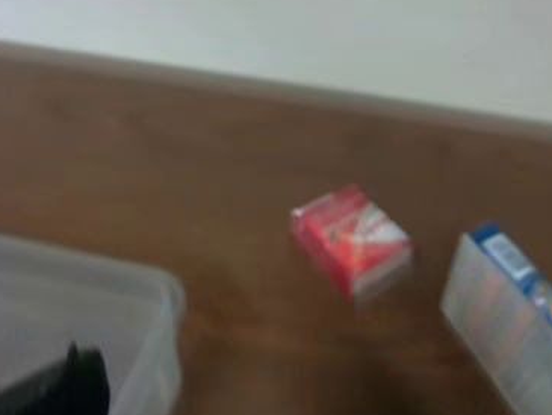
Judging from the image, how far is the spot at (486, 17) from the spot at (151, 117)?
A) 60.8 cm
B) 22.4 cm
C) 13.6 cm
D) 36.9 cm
D
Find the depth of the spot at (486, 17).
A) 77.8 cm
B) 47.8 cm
B
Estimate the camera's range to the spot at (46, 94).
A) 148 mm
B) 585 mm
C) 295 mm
B
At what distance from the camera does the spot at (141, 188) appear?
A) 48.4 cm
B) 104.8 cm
A
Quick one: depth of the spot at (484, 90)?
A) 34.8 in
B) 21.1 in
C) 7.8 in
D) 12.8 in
B
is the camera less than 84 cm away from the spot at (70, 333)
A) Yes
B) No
A
